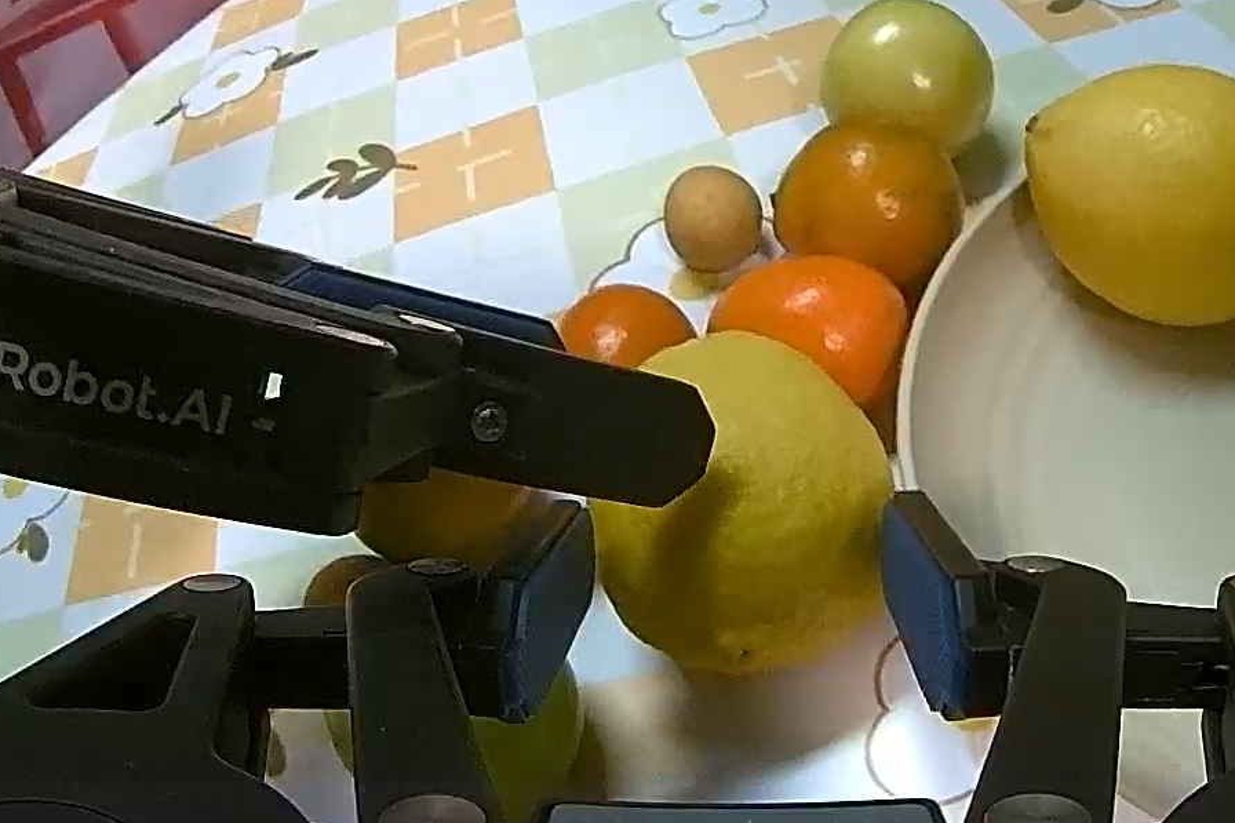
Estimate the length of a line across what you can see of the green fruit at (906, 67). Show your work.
Physical size ≈ 4.5 cm
Endpoints: (829, 47), (993, 91)
Size in pixels = √((993 − 829)² + (91 − 47)²) = 170 px
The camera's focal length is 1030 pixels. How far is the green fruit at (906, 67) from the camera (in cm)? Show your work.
Depth = focal length × physical size / size in pixels = 1030 × 4.5 / 170 = 27.3 cm
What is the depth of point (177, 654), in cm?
7.3
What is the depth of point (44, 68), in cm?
80.7
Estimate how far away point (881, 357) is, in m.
0.206
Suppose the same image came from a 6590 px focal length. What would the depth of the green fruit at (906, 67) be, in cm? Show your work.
Depth = focal length × physical size / size in pixels = 6590 × 4.5 / 170 = 174.4 cm
